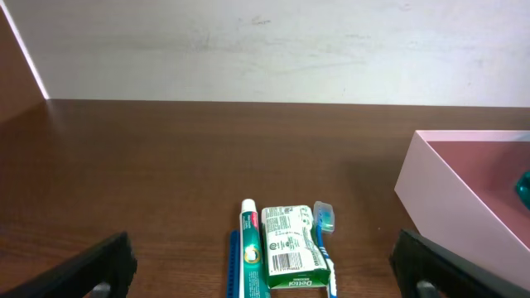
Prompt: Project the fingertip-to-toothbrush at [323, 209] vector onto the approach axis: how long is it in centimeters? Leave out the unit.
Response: 18.6

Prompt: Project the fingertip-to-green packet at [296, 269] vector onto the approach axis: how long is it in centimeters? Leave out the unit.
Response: 9.3

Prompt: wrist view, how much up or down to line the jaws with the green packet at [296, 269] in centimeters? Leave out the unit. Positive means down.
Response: 12.4

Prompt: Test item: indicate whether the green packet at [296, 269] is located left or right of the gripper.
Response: right

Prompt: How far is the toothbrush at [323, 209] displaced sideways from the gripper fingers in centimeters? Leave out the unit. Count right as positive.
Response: 6.9

